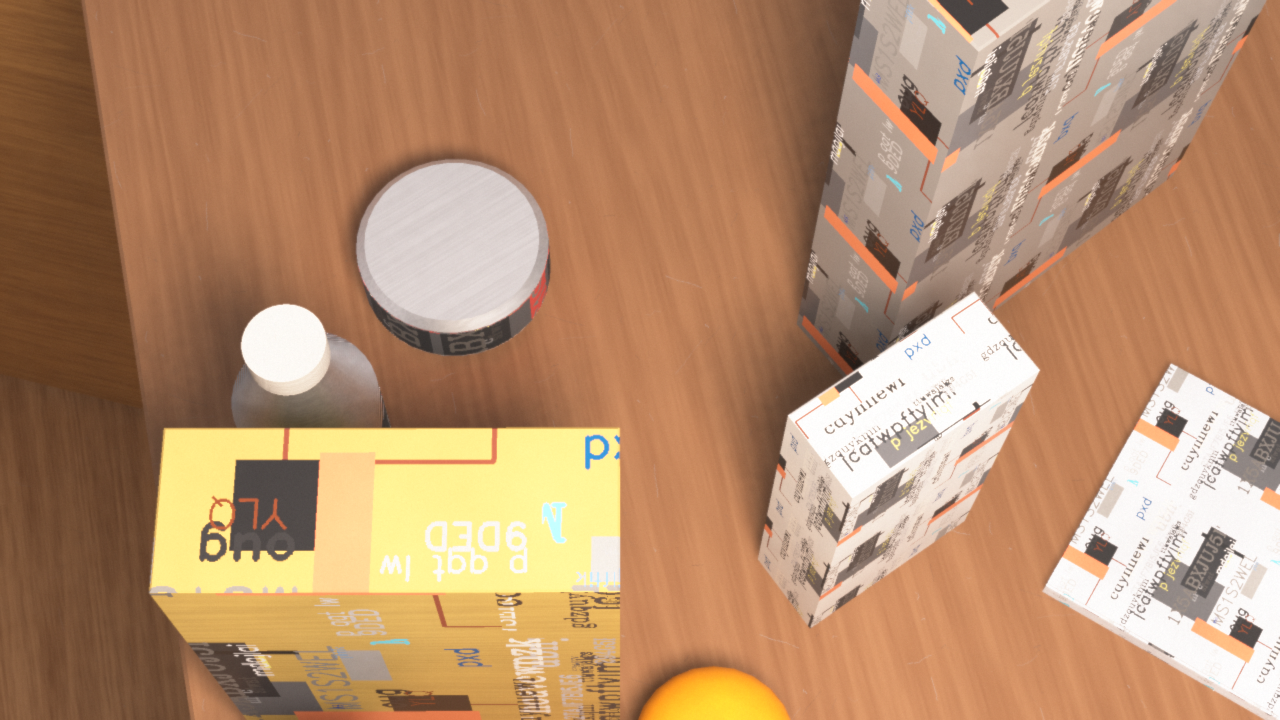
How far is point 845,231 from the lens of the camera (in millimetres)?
814

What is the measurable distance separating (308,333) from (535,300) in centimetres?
19.4

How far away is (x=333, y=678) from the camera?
2.576 ft

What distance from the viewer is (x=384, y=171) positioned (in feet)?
3.144

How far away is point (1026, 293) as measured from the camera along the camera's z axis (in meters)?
0.937

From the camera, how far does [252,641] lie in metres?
0.734

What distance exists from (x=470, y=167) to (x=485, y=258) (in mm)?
46

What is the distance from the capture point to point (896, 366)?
0.733m

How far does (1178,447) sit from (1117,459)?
1.09 inches

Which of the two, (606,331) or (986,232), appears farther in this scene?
(606,331)

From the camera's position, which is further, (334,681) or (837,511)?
(334,681)

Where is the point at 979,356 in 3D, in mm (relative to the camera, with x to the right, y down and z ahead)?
(121, -1, 734)

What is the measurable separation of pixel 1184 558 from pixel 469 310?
325mm

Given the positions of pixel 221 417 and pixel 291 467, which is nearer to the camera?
pixel 291 467

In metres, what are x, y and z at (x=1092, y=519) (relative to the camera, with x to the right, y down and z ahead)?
(0.195, 0.069, 0.886)

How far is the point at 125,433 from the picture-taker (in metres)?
1.913

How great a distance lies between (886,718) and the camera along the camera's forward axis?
862mm

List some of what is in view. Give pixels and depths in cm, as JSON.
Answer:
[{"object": "can", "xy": [454, 257], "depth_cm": 90.3}]
